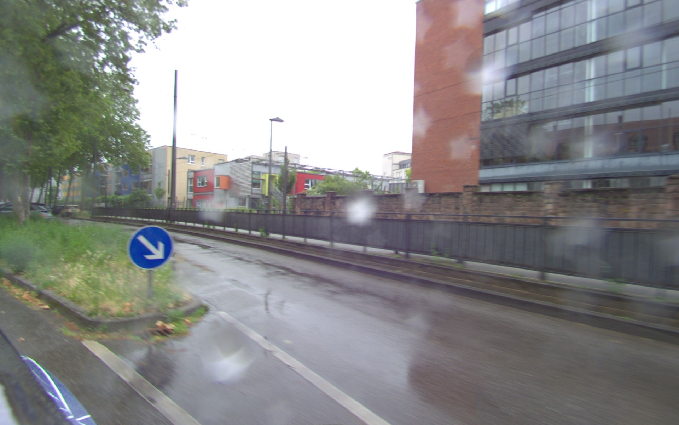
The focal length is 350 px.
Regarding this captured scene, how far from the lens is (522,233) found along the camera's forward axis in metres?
5.87

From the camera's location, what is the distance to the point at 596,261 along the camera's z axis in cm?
501

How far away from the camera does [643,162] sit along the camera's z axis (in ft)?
57.8

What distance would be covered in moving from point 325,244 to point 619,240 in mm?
6572

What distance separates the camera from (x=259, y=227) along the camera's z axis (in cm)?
1365

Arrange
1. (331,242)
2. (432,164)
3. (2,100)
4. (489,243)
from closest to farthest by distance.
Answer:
(489,243)
(331,242)
(2,100)
(432,164)

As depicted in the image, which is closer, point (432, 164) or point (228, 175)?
point (432, 164)

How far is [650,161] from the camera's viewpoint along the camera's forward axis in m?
17.4

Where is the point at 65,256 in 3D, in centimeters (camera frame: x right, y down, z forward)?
(-471, 77, 619)

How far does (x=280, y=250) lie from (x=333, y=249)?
1643mm

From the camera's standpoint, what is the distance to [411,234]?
783 cm

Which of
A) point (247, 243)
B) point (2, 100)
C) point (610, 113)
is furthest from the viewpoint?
point (610, 113)

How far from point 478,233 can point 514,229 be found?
700mm

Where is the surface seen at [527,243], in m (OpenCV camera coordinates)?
(3.18, 0.51, 5.80)

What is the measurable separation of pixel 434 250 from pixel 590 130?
17816 mm

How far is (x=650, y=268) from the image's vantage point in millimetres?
4612

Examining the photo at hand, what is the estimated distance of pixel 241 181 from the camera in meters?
44.1

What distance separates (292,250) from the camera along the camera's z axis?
9772 mm

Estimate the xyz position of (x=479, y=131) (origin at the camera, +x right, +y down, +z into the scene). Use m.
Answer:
(9.88, -5.26, 24.00)

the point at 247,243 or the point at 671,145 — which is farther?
the point at 671,145

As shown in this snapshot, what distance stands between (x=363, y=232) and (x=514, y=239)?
153 inches

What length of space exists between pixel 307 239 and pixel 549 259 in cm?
675

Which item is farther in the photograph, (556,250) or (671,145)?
(671,145)
